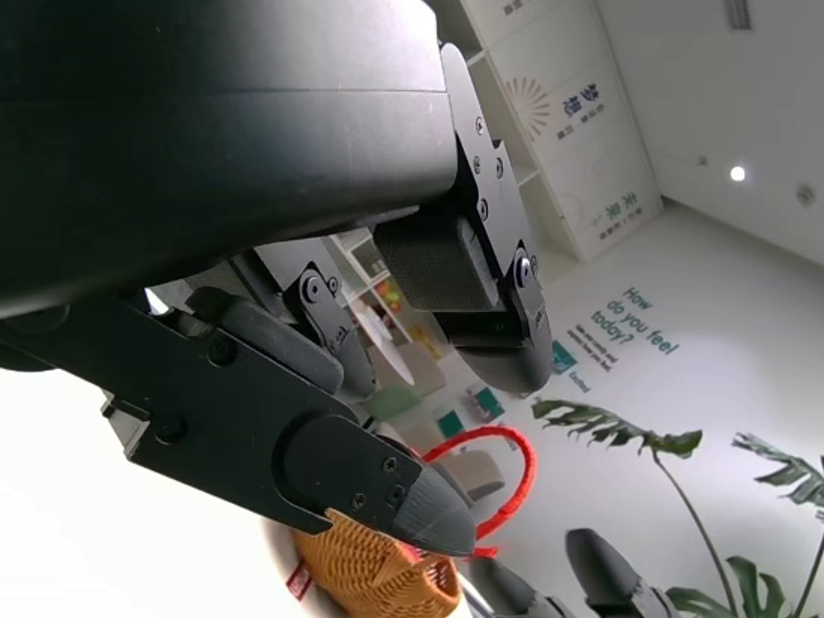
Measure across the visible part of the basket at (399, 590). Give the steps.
Physical span ~ 13.8 cm
Edge pixels: (298, 547), (452, 610)
Span in the image = sqrt((452 - 298)**2 + (610 - 547)**2) = 166 px
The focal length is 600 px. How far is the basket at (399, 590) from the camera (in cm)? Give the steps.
Distance from the camera = focal length * physical span / span in the image = 600 * 13.8 / 166 = 49.9 cm
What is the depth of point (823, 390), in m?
2.76
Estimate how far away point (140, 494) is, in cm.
37.8
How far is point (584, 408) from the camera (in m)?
2.20
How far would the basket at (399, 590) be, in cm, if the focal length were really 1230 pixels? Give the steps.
Distance from the camera = focal length * physical span / span in the image = 1230 * 13.8 / 166 = 102.3 cm
